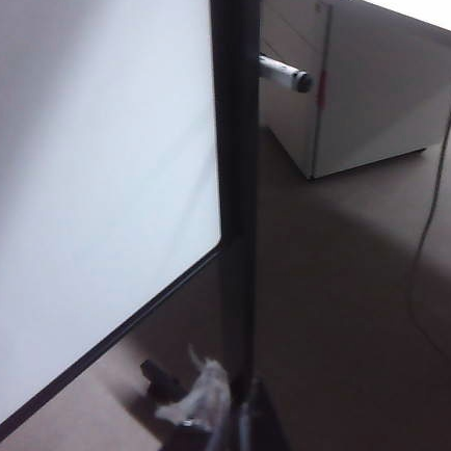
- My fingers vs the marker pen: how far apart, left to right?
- It comes to 0.007 m to the right.
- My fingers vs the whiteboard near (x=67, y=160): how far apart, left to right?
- It comes to 0.118 m to the left.
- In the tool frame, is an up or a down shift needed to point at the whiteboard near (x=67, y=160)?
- Shift down.
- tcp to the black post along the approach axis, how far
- Roughly 0.314 m ahead of the tips.
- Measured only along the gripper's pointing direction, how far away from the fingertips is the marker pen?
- The marker pen: 0.295 m.
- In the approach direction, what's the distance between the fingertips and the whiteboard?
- About 0.188 m, forward only.
